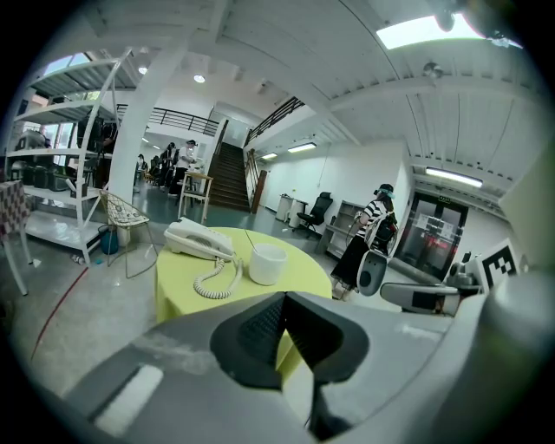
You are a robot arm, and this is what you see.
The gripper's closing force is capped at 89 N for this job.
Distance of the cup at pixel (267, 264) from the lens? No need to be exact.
1 foot
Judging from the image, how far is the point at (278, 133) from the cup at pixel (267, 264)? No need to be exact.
12 feet
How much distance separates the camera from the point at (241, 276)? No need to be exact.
1 foot
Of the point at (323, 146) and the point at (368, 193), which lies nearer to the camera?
the point at (368, 193)
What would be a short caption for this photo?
Robot gripper facing a table indoors
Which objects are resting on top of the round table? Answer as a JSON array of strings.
["corded telephone", "white cup"]
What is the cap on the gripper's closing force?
The gripper's closing force is capped at 89 N.
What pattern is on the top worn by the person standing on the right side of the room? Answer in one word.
Stripes
